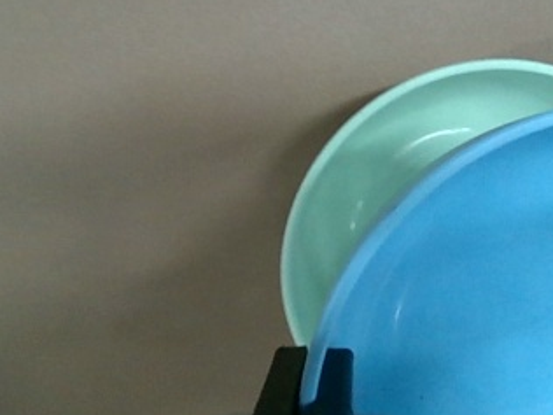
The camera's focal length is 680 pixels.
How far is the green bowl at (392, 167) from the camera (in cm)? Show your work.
Physical span ≈ 10.9 cm
Edge pixels: (280, 270), (539, 64)
Span in pixels = √((539 - 280)² + (270 - 64)²) = 331 px
Distance = focal length × physical span / span in pixels = 680 × 10.9 / 331 = 22.4 cm
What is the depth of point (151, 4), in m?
0.245
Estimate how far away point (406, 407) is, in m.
0.164
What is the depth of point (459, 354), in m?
0.167
